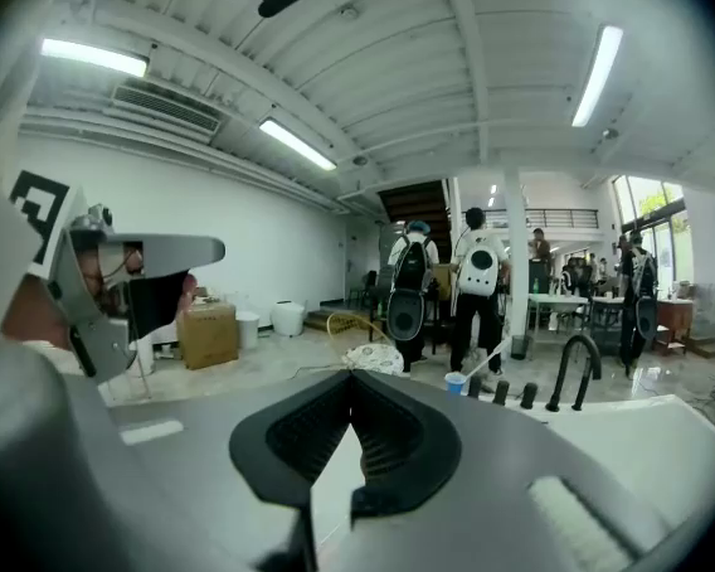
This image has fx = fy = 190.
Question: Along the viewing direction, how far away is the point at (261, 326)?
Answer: 9.3 feet.

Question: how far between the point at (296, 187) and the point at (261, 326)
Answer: 7.7 feet.

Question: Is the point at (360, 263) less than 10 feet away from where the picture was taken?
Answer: No.

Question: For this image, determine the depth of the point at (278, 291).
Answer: 10.2 feet.

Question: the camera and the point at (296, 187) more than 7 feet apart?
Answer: Yes.

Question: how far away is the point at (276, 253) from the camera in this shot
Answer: 9.9 feet.

